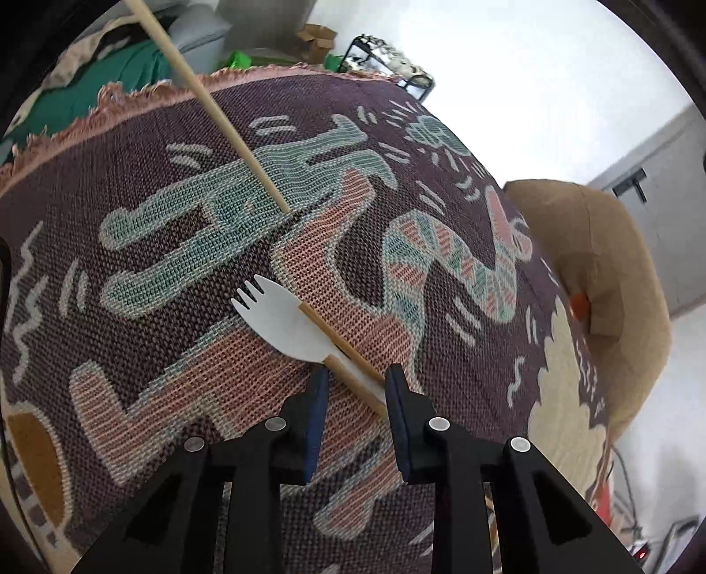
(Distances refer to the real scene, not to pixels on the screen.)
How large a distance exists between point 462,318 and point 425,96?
1717 millimetres

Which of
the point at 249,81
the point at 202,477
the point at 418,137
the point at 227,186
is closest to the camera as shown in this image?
the point at 202,477

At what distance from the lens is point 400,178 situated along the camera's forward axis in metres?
0.203

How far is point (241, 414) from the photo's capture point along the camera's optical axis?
10.2 centimetres

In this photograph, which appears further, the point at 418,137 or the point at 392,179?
the point at 418,137

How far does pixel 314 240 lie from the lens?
14.6 cm

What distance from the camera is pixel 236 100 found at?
0.162 m

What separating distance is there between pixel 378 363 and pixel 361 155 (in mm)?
158

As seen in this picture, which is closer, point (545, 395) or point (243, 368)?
point (243, 368)

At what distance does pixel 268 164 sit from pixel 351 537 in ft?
0.712

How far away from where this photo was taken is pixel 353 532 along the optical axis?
0.325ft

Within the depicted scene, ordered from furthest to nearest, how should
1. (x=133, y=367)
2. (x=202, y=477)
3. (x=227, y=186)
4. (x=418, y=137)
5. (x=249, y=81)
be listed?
(x=418, y=137), (x=249, y=81), (x=227, y=186), (x=133, y=367), (x=202, y=477)

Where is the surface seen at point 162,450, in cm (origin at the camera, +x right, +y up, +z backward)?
(-8.2, -6.1, -8.0)

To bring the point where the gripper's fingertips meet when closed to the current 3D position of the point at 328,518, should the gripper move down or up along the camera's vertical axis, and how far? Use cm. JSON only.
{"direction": "down", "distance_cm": 6.4}

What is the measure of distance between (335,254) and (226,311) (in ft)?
0.221

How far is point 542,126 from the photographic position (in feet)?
2.988

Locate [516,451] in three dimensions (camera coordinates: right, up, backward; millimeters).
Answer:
(47, -44, -62)

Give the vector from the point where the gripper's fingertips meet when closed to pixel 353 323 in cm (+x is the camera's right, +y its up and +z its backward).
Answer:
(-0.3, 2.7, -0.9)

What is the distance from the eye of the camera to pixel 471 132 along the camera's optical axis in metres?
1.245

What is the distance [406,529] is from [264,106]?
312 mm

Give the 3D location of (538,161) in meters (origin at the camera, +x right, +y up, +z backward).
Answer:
(0.942, 0.741, -1.041)

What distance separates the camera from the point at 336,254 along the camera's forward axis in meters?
0.151

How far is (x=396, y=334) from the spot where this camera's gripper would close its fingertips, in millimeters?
33

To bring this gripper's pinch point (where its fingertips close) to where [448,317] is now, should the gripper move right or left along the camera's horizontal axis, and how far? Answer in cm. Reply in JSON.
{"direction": "right", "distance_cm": 5.8}

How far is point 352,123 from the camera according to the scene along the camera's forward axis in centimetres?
20.7

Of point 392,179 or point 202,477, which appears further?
point 392,179

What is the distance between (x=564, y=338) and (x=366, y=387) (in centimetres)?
25.8
